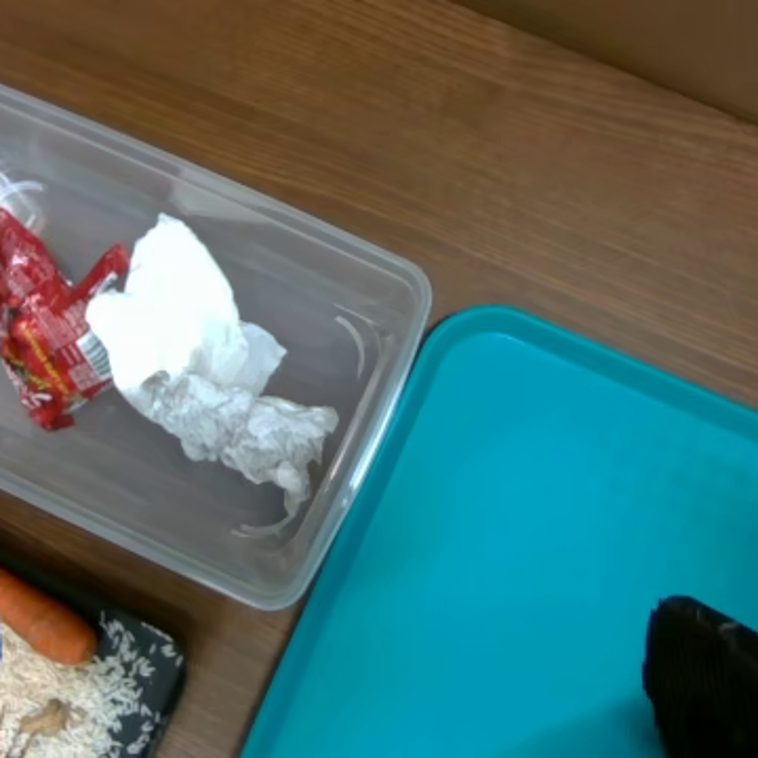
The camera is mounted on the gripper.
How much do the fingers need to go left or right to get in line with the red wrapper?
6.4 inches left.
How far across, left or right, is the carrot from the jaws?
6.3 inches left.
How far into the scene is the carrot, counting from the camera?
15.7 inches.
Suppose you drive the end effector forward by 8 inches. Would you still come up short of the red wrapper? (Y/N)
Y.
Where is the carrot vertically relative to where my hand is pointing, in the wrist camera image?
9.1 inches down.
